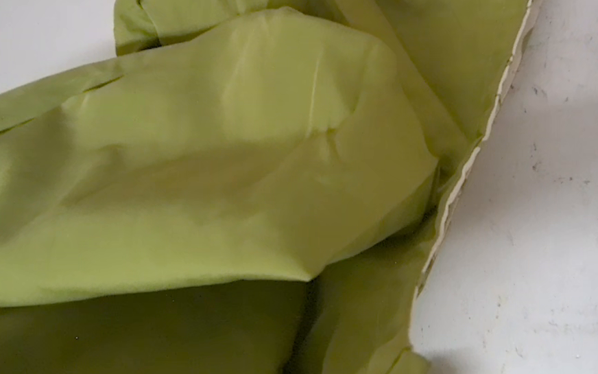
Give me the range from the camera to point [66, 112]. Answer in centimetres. 26.8
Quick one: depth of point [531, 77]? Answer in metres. 0.219
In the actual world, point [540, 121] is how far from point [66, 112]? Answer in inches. 9.2
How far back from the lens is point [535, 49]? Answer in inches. 8.7
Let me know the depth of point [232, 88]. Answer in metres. 0.236
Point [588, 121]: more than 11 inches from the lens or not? No
